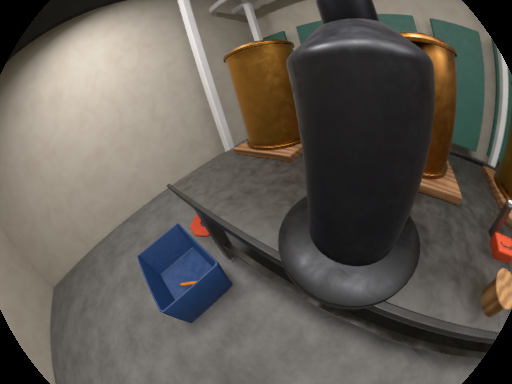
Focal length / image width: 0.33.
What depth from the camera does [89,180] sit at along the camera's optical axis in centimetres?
191.4

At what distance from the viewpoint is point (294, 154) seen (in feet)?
3.03

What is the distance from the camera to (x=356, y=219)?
0.24 metres

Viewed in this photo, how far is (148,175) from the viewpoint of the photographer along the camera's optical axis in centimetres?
277.1

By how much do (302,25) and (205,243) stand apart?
446.3cm

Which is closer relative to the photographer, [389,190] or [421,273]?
[389,190]

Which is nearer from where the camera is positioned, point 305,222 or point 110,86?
point 305,222

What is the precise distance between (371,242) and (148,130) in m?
3.39

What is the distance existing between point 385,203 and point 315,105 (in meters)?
0.17

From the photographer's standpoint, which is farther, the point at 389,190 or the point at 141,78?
the point at 141,78

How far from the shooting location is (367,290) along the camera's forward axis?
0.857 feet

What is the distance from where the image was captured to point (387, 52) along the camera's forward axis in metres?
0.09

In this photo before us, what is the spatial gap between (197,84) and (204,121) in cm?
85.1

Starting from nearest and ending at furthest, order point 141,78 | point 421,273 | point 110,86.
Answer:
point 421,273
point 110,86
point 141,78

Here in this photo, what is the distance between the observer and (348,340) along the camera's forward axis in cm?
66.3

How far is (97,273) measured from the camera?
5.046ft

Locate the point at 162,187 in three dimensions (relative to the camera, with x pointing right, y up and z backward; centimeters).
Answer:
(-186.9, 9.0, -304.2)

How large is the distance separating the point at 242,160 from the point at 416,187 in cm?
101.4

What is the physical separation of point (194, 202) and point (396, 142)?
0.80 metres

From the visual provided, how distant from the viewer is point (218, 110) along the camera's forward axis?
8.464 feet

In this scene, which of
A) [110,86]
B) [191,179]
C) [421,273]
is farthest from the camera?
[110,86]

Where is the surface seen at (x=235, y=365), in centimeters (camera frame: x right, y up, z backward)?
(-13.5, -113.9, -69.0)

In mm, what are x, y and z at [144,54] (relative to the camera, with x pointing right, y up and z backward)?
(-2065, 2546, -1911)
